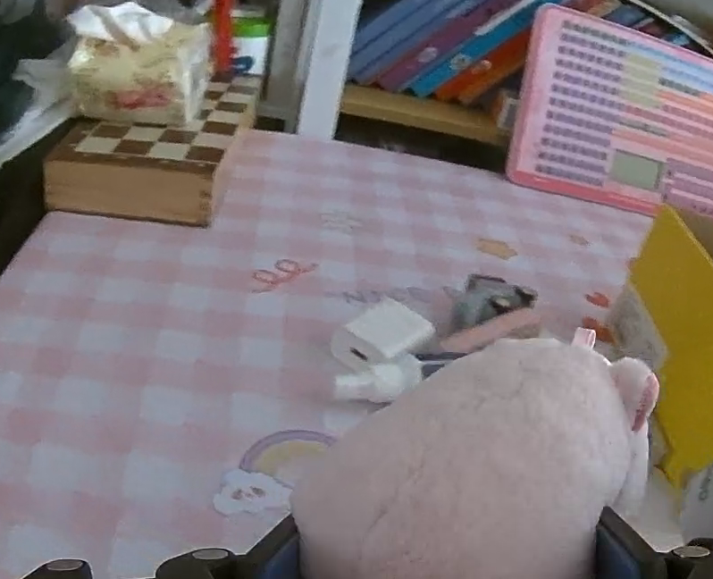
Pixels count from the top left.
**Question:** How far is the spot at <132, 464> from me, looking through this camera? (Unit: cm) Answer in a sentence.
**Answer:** The image puts the spot at <132, 464> at a depth of 33.3 centimeters.

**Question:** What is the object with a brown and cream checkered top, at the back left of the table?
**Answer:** a wooden chessboard box

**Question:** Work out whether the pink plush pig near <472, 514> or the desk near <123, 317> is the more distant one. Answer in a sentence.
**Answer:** Of the pink plush pig near <472, 514> and the desk near <123, 317>, the one sitting further away is the desk.

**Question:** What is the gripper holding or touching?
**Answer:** a pink plush toy

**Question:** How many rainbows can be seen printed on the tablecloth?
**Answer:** There is one rainbow.

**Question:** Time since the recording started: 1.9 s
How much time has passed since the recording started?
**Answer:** 1.9 seconds have passed since the recording started.

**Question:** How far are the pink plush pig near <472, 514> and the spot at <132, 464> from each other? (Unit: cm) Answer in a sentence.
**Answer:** distance from the pink plush pig near <472, 514> to the spot at <132, 464> is roughly 26.3 centimeters

